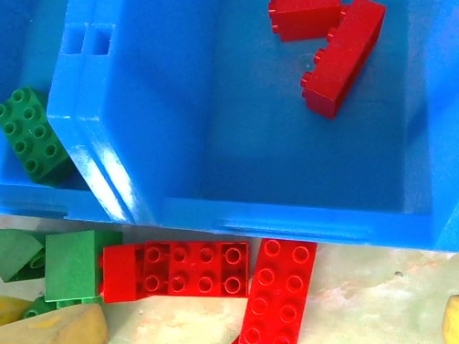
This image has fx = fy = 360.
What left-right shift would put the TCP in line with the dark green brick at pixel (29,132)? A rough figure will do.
Left 16 cm
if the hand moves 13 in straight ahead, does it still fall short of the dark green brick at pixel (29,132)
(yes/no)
No
